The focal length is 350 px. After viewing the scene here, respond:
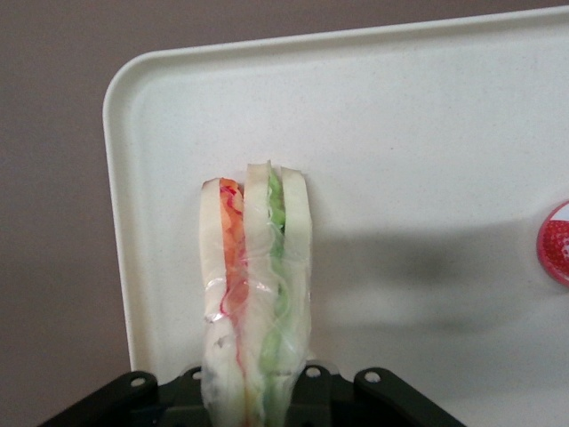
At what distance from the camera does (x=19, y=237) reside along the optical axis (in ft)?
0.699

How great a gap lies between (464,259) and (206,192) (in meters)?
0.142

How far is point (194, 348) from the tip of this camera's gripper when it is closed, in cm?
6.6

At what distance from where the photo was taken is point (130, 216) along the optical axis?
0.648 ft

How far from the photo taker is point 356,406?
4.10 inches

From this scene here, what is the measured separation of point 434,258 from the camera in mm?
190

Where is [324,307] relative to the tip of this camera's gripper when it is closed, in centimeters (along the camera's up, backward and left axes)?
(0.2, -3.3, -3.4)

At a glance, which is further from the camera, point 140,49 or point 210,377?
point 140,49

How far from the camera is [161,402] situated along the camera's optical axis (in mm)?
104

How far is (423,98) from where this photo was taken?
18.3 cm

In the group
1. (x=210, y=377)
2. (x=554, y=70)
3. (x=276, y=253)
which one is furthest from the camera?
(x=554, y=70)

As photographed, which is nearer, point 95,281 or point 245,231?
point 245,231

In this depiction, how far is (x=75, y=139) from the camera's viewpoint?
20.4cm

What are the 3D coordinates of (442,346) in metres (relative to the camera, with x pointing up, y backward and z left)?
(-0.072, -0.194, -0.088)

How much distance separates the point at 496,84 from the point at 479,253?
8.9 centimetres

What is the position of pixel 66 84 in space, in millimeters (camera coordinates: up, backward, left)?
(79, -202, 130)

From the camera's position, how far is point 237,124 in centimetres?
19.2

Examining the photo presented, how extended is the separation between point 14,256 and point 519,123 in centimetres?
30.4

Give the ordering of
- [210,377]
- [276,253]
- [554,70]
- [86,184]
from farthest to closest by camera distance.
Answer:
[86,184] → [554,70] → [276,253] → [210,377]

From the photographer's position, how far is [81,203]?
0.207 metres

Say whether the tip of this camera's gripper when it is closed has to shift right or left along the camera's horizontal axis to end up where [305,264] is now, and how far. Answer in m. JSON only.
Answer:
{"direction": "right", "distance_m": 0.019}

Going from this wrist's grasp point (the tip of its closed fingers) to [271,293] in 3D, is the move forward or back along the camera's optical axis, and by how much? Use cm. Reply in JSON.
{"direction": "back", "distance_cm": 4.4}

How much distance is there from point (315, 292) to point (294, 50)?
0.133 m

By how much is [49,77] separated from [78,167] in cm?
5.5

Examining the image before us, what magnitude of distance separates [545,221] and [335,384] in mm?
151

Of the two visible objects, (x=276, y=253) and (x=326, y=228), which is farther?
(x=326, y=228)

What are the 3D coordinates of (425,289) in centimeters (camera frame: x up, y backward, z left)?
(-3.9, -19.2, -7.7)
